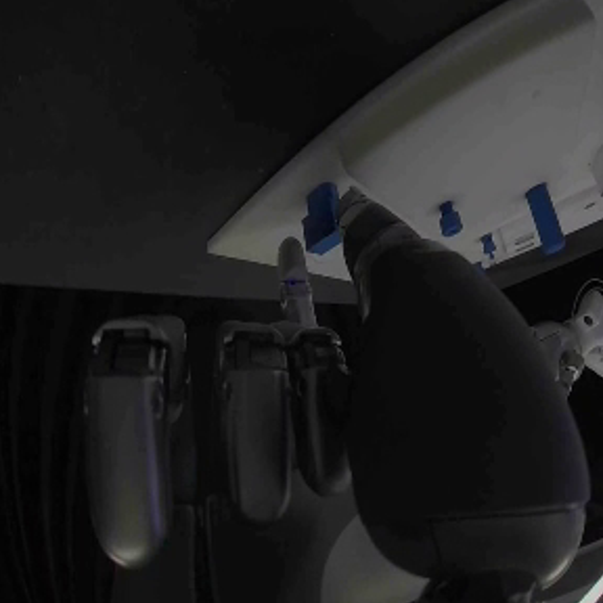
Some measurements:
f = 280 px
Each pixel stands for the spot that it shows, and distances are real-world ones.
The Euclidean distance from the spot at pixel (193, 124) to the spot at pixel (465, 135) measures 11.2 cm.
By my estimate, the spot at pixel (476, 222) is 18.0 cm from the camera.
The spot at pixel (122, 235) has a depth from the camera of 15.9 cm.
